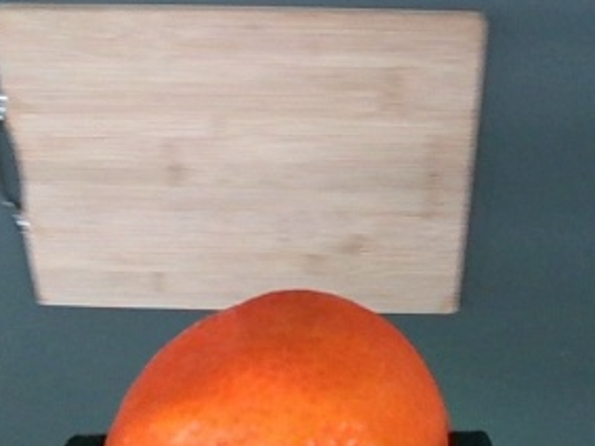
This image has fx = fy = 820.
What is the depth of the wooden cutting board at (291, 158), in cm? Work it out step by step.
Physical size ~ 32.9 cm
Endpoints: (15, 155), (472, 161)
Size in pixels = sqrt((472 - 15)**2 + (161 - 155)**2) = 457 px
Distance from the camera = focal length * physical size / size in pixels = 820 * 32.9 / 457 = 59.0 cm
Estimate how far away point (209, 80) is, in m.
0.56
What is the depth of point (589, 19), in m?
0.55
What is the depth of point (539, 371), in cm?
68.3
